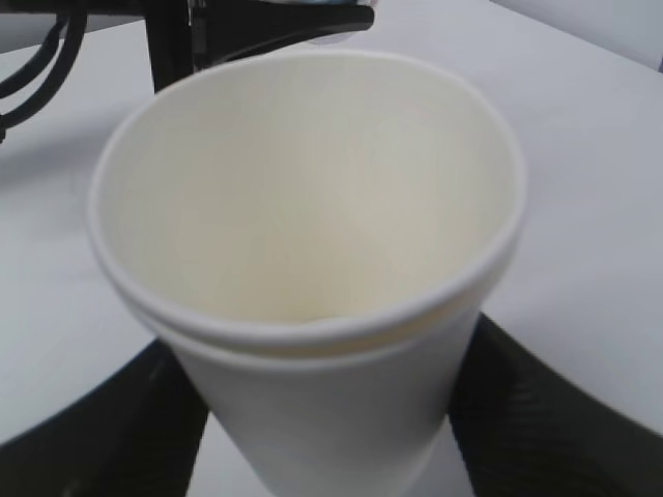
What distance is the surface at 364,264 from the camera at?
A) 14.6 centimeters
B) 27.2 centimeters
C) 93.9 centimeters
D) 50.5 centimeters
A
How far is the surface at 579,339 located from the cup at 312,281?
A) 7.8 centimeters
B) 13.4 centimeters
B
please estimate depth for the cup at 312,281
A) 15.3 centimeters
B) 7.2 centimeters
A
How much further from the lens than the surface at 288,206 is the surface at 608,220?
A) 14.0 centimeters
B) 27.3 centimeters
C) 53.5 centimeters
A
